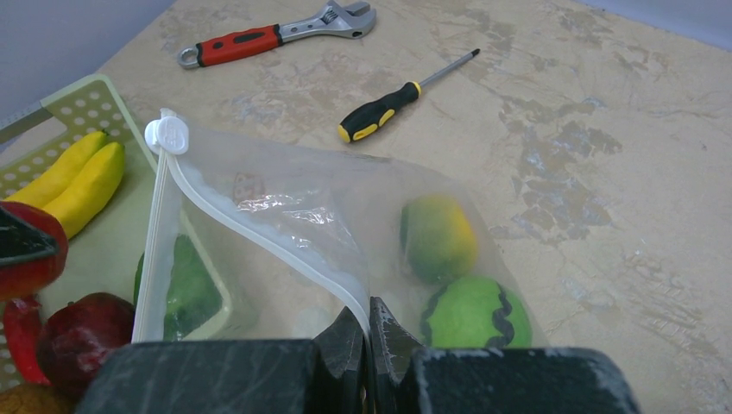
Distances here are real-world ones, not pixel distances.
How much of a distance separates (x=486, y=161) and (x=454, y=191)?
48 mm

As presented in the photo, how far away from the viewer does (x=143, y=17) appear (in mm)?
520

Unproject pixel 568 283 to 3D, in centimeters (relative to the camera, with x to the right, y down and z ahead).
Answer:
(17.4, 6.4, 33.0)

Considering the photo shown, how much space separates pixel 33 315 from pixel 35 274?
12.6 cm

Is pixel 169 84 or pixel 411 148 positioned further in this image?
pixel 169 84

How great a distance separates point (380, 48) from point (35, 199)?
1.326 ft

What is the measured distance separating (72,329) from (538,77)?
1.647 ft

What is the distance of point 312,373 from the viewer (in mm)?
40

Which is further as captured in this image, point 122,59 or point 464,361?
point 122,59

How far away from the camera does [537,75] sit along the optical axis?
0.425 meters

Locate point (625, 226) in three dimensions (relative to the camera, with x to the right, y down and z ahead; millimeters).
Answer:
(236, 14, 346)

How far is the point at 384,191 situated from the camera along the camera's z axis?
0.387 metres

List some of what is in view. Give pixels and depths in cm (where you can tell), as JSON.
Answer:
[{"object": "zip-top bag", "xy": [285, 207]}, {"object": "zipper", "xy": [259, 234]}, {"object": "yellow-green fruit", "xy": [438, 237], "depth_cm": 35.9}, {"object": "striped green ball", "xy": [470, 315]}]

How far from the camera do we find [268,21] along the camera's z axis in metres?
0.497

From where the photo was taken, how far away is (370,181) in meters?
0.392

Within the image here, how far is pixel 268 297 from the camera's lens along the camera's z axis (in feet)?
1.138

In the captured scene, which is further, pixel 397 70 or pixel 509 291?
pixel 397 70

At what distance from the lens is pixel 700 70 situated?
41.0 centimetres
